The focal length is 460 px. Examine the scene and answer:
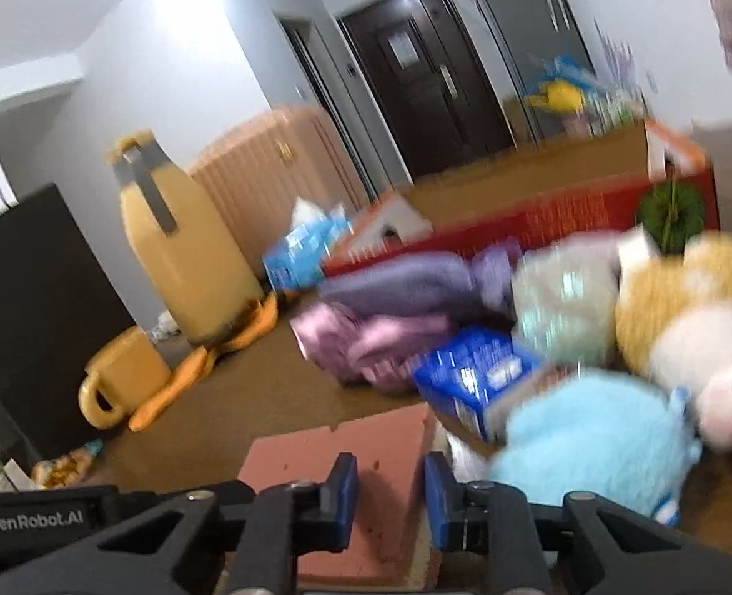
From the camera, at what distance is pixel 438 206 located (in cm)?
57.6

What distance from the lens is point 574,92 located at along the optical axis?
2.247 m

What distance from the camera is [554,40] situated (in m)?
2.500

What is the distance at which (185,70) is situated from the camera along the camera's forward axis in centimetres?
274.6

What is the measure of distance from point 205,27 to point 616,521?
3.317 m

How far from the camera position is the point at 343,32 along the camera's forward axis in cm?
438.8

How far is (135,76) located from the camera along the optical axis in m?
2.842

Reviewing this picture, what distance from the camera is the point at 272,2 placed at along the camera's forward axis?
10.526ft

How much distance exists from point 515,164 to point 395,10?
4.597 meters

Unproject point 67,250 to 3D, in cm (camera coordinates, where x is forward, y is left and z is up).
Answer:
(55.4, 41.9, 7.8)

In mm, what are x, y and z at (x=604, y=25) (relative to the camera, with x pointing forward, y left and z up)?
(1821, -1155, 1414)

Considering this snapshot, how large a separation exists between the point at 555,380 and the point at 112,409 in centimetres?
51.2

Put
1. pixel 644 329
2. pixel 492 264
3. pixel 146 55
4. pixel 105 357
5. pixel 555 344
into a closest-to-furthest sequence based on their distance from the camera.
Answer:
pixel 644 329
pixel 555 344
pixel 492 264
pixel 105 357
pixel 146 55

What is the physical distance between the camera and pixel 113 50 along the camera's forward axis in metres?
2.781

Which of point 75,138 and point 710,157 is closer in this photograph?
point 710,157

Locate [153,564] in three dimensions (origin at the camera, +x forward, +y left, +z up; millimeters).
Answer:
(58, 34, -40)

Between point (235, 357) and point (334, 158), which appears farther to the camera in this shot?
point (334, 158)

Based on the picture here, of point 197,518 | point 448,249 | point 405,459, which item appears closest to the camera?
point 197,518

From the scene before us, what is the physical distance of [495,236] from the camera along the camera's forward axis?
0.342m

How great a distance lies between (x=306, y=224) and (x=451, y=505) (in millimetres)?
548

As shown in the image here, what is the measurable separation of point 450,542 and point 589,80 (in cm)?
261.3

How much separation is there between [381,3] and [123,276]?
3.641 m

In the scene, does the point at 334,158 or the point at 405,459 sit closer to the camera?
the point at 405,459
